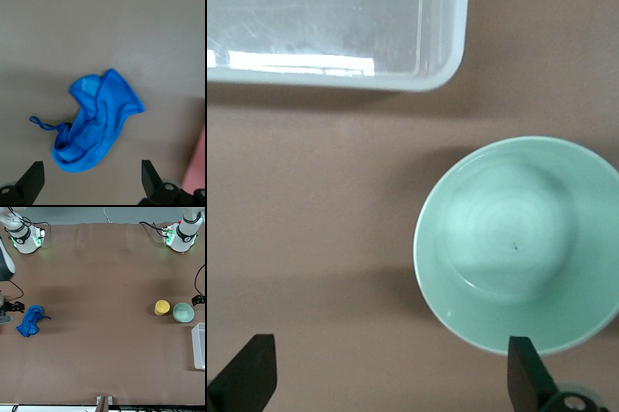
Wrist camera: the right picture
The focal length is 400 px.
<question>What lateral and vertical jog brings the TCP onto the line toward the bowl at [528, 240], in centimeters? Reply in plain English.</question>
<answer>Go 7.9 cm right and 3.5 cm up.</answer>
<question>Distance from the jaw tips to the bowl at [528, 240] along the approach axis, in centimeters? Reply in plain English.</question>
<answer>Something like 8.8 cm.</answer>
